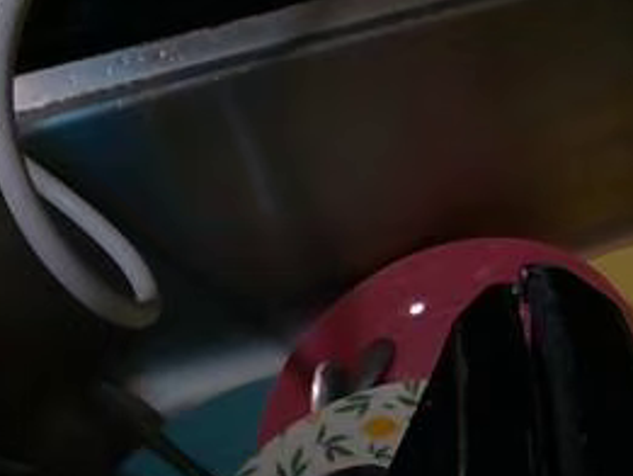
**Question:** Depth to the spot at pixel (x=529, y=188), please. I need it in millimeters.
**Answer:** 579

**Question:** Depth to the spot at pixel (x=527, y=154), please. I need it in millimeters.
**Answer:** 567

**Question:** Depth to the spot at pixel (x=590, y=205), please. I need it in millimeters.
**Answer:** 588

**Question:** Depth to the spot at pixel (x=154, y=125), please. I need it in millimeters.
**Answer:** 533

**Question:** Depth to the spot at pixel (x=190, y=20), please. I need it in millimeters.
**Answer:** 544

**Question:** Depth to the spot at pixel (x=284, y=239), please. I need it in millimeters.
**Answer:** 580

